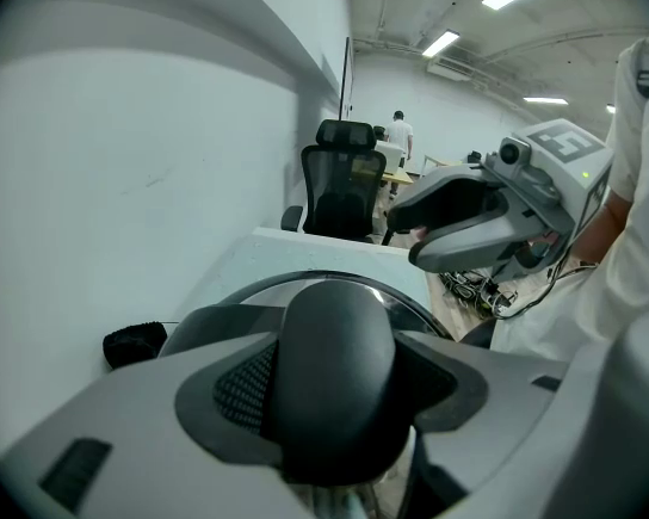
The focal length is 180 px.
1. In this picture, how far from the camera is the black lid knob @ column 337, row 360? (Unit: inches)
3.5 inches
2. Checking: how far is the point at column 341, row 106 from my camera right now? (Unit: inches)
36.6 inches
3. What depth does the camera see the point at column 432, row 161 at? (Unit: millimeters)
3191 millimeters
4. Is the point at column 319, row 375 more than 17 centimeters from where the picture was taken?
no
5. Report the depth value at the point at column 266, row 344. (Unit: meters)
0.094 meters
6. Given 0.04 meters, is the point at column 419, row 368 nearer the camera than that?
no
